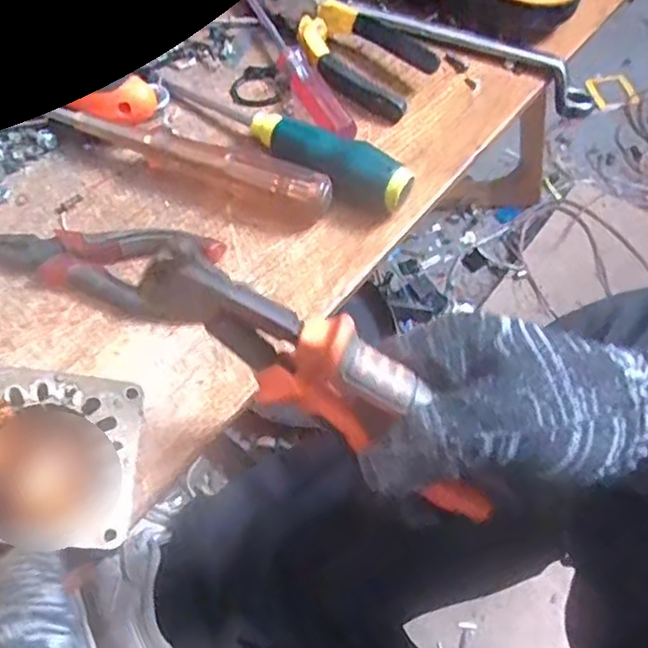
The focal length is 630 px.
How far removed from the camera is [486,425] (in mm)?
235

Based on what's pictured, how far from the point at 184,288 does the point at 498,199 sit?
3.915 feet

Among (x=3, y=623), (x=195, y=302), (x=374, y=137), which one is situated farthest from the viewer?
(x=374, y=137)

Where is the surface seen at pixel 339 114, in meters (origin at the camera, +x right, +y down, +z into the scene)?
(0.010, -0.134, 0.419)

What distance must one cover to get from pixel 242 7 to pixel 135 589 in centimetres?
42.0

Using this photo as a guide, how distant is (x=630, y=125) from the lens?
1.525 m

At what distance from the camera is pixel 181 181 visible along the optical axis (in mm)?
396

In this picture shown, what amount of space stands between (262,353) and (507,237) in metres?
1.137

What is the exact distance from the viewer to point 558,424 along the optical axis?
0.769 feet

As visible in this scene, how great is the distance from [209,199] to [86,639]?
1.007 feet

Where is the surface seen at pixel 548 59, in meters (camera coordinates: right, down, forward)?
(0.153, -0.179, 0.450)

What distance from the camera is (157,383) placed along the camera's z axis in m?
0.332

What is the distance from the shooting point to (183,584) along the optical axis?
1.315 ft

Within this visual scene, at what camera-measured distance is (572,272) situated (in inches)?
49.30

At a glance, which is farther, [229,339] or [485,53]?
[485,53]

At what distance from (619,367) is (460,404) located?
2.54 inches

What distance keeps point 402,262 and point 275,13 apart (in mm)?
857

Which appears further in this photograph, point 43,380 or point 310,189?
point 310,189

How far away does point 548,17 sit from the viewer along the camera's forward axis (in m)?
0.453

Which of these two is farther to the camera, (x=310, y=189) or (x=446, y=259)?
(x=446, y=259)

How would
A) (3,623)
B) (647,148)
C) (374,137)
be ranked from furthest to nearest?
1. (647,148)
2. (374,137)
3. (3,623)

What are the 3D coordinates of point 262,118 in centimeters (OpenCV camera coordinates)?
(-3.9, -12.7, 40.1)

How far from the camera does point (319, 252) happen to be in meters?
0.377
